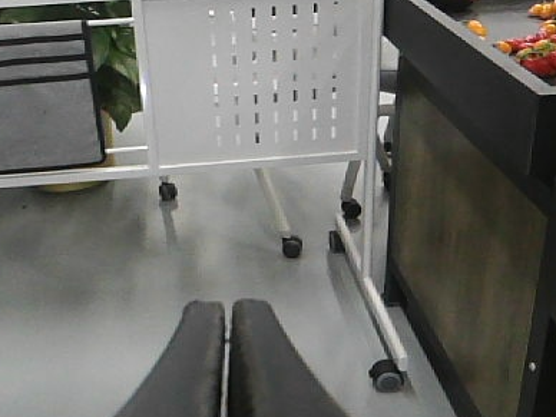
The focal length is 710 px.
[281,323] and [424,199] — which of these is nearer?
[424,199]

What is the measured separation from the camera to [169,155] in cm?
143.5

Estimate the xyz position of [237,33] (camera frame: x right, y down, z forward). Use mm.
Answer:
(-77, -333, 1333)

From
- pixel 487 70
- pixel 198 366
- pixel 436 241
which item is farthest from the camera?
pixel 436 241

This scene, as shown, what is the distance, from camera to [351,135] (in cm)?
146.5

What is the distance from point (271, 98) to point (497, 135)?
0.602 m

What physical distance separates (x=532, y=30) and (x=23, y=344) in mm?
1229

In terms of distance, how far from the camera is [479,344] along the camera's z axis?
1.177 metres

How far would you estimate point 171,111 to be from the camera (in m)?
1.391

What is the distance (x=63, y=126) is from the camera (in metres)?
1.364

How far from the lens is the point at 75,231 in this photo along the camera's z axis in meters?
2.045

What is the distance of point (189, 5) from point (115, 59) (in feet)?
2.174

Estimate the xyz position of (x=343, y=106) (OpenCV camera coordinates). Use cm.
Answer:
(13.2, -20.6, 143.2)

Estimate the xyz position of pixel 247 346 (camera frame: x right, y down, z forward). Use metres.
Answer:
(-0.004, 0.019, 0.100)

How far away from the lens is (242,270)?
1.844m

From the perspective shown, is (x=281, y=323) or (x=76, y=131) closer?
(x=76, y=131)

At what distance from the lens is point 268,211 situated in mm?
2126

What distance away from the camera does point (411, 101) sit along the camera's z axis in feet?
4.446

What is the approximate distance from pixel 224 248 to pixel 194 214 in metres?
0.226

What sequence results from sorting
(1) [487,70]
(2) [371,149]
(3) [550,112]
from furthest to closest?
(2) [371,149]
(1) [487,70]
(3) [550,112]

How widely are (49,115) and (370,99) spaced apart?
24.86 inches

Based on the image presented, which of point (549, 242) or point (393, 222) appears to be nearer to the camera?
point (549, 242)

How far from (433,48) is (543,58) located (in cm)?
15.3
